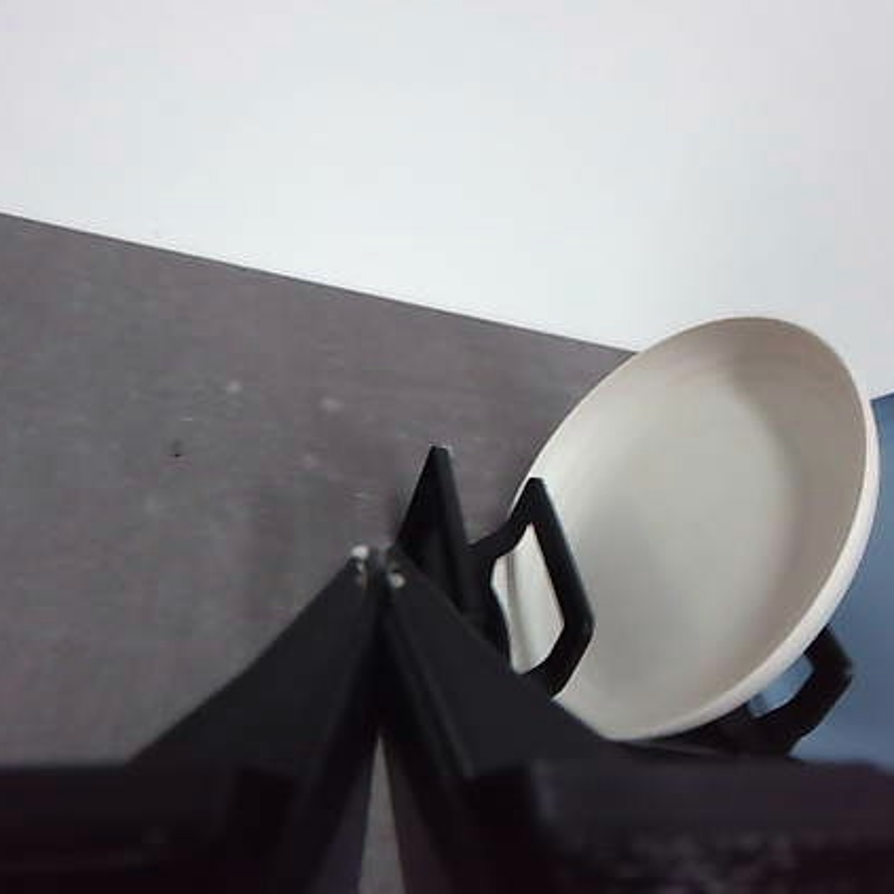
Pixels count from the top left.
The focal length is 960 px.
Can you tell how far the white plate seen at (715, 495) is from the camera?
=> 43.4 cm
